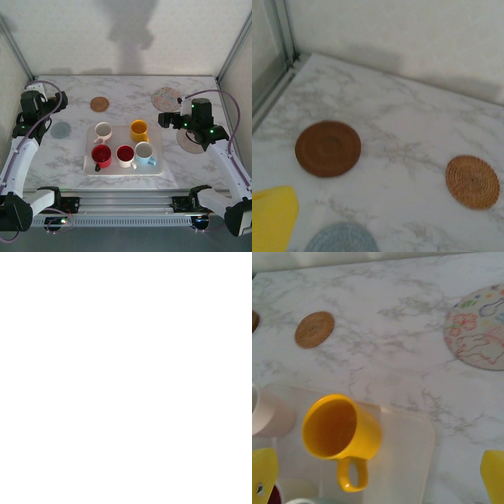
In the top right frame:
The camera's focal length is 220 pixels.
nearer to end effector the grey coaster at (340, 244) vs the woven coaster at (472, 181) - The grey coaster
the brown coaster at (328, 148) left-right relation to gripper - Left
